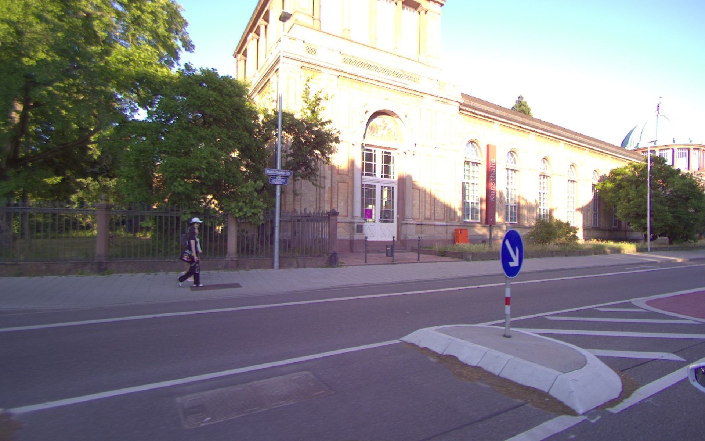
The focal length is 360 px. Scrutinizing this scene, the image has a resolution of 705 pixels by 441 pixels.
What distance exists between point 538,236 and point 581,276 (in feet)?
43.8

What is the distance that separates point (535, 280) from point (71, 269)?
1382cm

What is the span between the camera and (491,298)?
8.03 meters

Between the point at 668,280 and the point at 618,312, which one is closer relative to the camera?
the point at 618,312

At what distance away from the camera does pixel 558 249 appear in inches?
861

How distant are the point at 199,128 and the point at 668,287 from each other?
14114 mm

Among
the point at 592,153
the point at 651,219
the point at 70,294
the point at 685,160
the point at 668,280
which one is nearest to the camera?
the point at 70,294

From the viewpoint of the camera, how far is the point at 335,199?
64.2 feet

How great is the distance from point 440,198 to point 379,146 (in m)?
5.40

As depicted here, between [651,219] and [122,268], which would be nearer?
[122,268]

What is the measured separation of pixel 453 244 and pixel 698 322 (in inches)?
527

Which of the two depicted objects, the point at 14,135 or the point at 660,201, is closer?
the point at 14,135

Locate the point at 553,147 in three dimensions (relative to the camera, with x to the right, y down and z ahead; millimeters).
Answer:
(18029, -6599, 32875)

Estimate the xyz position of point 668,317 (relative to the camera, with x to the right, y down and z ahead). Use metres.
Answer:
(5.41, 1.57, 6.24)

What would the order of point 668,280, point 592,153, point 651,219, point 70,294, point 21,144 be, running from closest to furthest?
point 70,294
point 668,280
point 21,144
point 651,219
point 592,153

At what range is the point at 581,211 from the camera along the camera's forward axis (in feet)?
118

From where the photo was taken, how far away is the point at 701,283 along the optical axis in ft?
35.1

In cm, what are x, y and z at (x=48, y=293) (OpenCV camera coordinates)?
(-677, 149, 798)

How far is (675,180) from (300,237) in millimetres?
34414

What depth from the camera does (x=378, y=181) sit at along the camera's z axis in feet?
69.9

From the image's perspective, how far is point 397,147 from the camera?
2163 cm

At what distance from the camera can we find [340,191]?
19.7m

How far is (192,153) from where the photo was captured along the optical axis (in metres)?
10.5
